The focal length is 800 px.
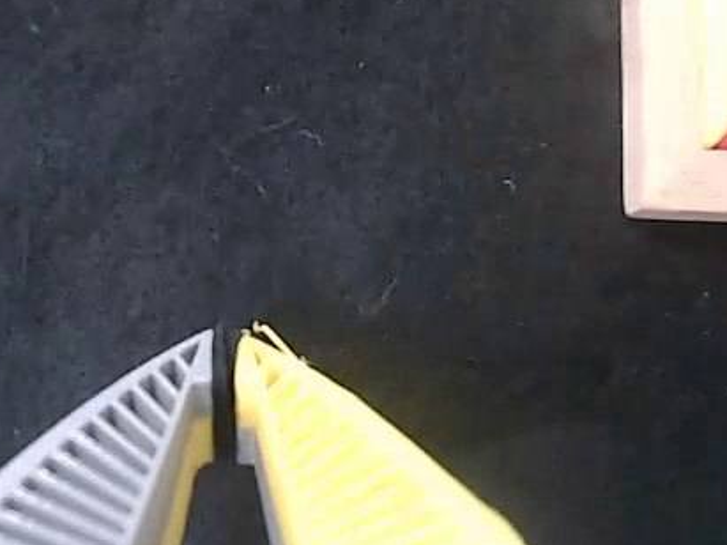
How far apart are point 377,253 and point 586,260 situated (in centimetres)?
3.6

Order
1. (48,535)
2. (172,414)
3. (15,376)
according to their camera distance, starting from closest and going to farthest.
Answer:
(48,535) → (172,414) → (15,376)

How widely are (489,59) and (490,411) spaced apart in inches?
2.44

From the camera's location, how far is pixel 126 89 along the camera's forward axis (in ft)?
0.461

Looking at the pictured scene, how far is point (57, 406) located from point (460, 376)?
7.0 cm

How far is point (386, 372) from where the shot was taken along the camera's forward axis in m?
0.143

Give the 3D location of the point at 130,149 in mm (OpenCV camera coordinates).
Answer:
(-42, -22, 140)

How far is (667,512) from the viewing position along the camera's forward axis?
0.478ft

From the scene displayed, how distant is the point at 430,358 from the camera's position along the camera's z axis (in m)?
0.143

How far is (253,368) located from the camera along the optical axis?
4.80 inches

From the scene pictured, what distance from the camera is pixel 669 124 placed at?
0.146 meters

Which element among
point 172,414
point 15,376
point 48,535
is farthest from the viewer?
point 15,376

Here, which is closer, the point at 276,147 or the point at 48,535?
the point at 48,535

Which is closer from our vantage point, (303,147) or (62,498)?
(62,498)

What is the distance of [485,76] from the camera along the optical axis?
0.144m

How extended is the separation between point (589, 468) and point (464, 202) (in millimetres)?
50

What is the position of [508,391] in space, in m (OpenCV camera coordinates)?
(0.025, 0.020, 0.144)

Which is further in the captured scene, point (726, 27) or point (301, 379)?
point (726, 27)

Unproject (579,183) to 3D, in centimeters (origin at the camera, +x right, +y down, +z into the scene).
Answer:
(3.8, -1.6, 14.7)

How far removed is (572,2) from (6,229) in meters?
0.109

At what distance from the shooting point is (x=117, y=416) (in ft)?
0.354

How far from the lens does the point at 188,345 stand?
12.4 cm

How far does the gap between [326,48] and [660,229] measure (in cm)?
6.6
